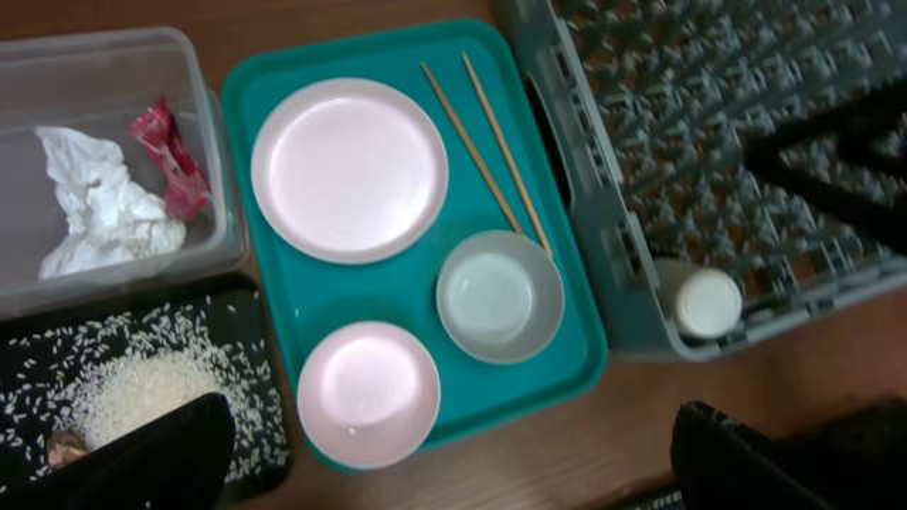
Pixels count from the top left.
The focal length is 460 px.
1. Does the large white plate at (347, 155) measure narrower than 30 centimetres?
Yep
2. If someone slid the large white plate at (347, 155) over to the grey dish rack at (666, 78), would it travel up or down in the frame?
Up
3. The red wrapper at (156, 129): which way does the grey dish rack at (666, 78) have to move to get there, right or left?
Left
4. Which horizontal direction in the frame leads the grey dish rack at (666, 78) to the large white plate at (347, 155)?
Left
